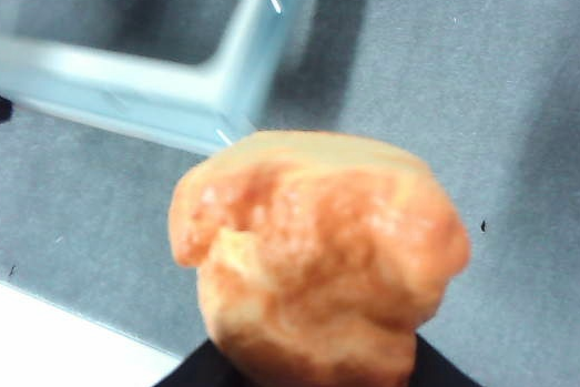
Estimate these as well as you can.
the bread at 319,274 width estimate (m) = 0.05
